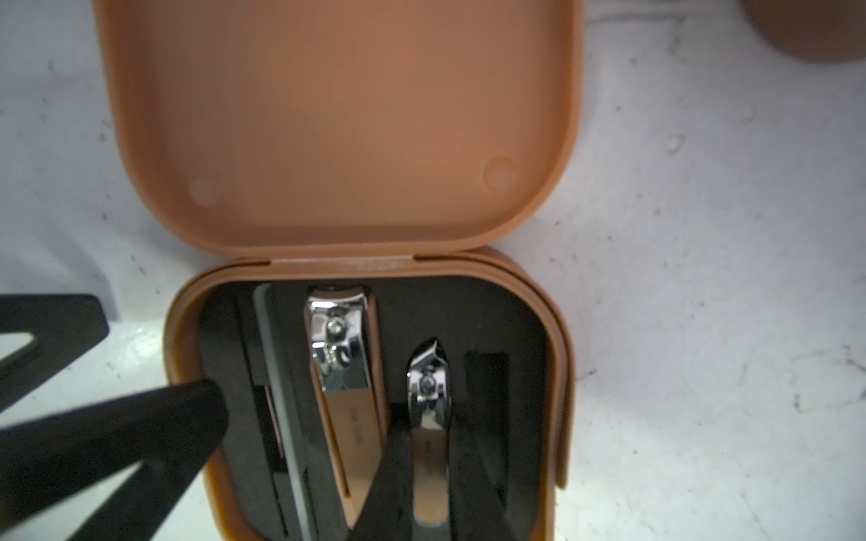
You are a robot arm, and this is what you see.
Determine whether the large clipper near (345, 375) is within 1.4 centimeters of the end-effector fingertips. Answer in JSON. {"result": false}
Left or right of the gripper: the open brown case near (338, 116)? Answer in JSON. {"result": "left"}
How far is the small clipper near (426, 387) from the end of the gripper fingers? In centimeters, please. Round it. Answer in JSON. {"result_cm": 2}
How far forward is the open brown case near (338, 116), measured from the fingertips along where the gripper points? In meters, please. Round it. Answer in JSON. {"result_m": 0.02}
